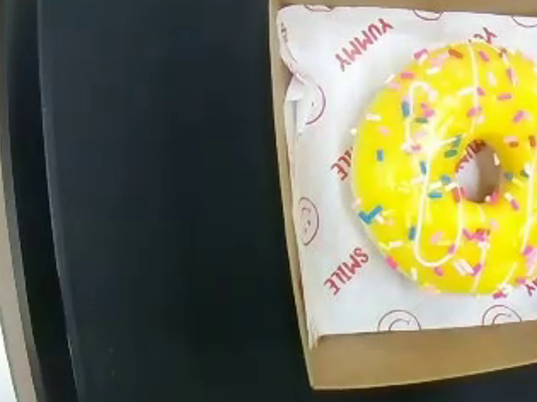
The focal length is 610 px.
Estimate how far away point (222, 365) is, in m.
0.245
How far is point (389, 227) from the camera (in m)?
0.214
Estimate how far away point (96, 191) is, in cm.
22.7
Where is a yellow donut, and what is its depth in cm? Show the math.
Location: (462, 94)
Edge pixels: (464, 291), (481, 43)
Span in the image = √((481 − 464)² + (291 − 43)²) = 249 px
Physical span ≈ 9.0 cm
Depth = focal length × physical span / span in the image = 610 × 9.0 / 249 = 22.0 cm
